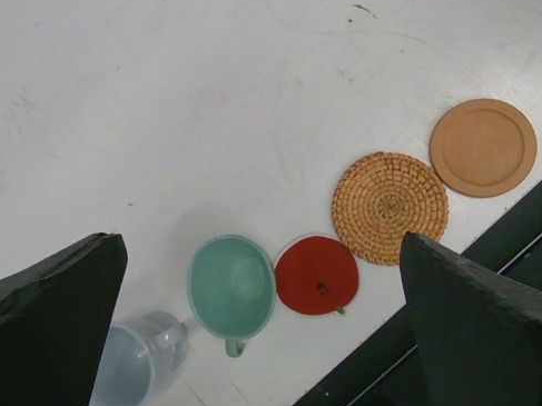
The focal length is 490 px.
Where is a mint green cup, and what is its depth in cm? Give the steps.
Location: (232, 284)
Edges: (198, 249), (265, 325)
Size in the image = sqrt((265 - 198)^2 + (325 - 249)^2) = 101 px
Physical size ≈ 9.4 cm
Distance = focal length * physical size / size in the image = 490 * 9.4 / 101 = 45.6 cm
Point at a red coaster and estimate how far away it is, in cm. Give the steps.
Location: (317, 268)
Edges: (316, 236), (316, 314)
Size in the image = 314 - 236 = 78 px
Physical size ≈ 7.7 cm
Distance = focal length * physical size / size in the image = 490 * 7.7 / 78 = 48.4 cm
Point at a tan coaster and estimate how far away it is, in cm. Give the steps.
Location: (390, 198)
Edges: (338, 235), (436, 177)
Size in the image = sqrt((436 - 338)^2 + (235 - 177)^2) = 114 px
Physical size ≈ 10.8 cm
Distance = focal length * physical size / size in the image = 490 * 10.8 / 114 = 46.4 cm
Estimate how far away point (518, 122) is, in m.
0.431
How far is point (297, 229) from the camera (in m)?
0.489
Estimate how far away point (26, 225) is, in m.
0.583
